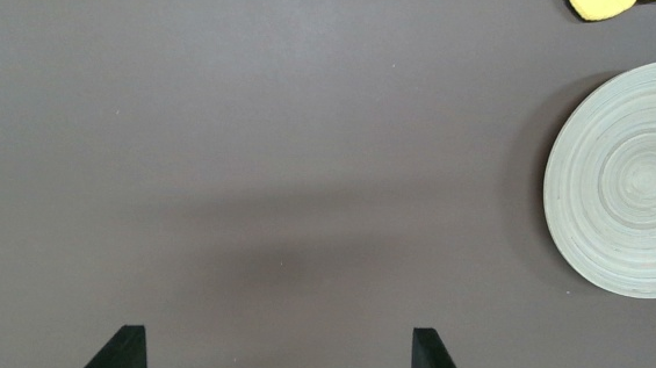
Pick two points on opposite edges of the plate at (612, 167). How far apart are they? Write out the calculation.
Physical size ≈ 27.4 cm
Edges: (610, 79), (610, 290)
Size in the image = 290 − 79 = 211 px
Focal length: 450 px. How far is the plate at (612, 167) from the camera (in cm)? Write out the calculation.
Distance = focal length × physical size / size in the image = 450 × 27.4 / 211 = 58.4 cm
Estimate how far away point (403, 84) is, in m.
0.553
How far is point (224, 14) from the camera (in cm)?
53.4
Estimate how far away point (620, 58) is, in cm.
55.6
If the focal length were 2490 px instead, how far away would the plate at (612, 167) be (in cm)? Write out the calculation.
Distance = focal length × physical size / size in the image = 2490 × 27.4 / 211 = 323.3 cm
